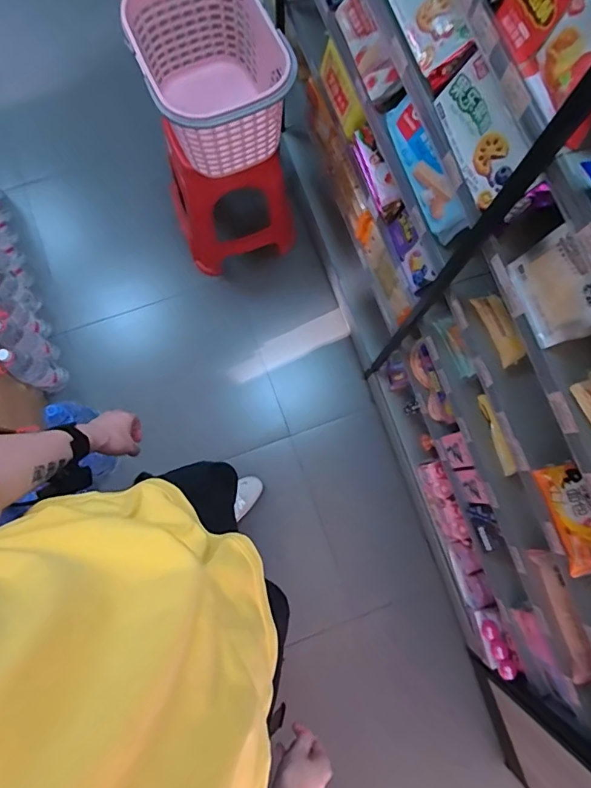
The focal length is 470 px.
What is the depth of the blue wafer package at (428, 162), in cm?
85.9
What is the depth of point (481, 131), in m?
0.658
